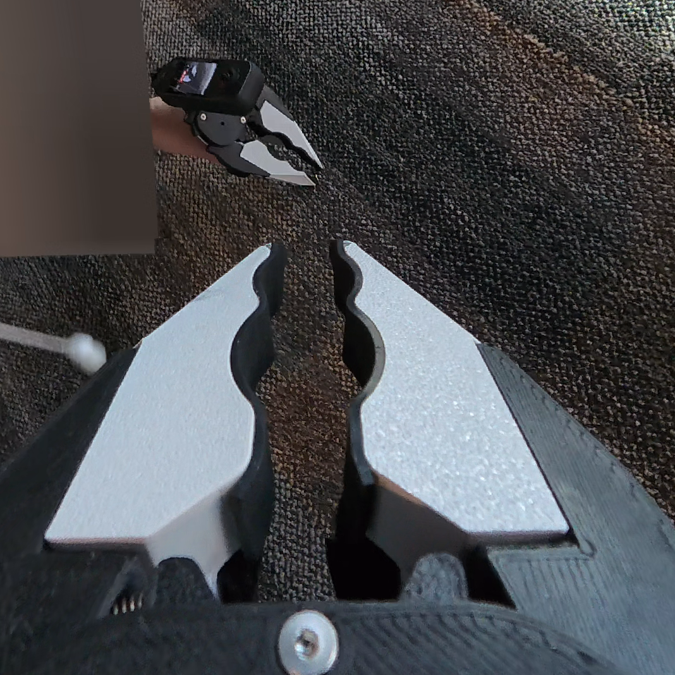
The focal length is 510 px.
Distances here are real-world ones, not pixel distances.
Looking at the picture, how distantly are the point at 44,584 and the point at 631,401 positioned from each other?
48.3 centimetres

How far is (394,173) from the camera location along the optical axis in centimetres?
55.2

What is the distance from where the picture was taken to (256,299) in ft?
0.35

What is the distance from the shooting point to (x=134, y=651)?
0.171 ft

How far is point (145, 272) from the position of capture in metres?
0.61

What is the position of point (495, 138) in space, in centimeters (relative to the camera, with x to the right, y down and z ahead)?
(16.5, -21.5, 52.9)

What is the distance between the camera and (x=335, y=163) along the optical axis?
57.4cm

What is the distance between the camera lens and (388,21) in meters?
0.59

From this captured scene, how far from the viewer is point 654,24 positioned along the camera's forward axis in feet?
1.66

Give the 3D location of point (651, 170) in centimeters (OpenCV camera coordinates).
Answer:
(29.4, -16.2, 48.2)

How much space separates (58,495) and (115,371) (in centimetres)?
2.5

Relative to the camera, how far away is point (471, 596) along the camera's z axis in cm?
6.7

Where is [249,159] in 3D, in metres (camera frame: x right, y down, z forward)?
(-0.094, -0.188, 0.509)

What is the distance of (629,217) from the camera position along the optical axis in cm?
48.0
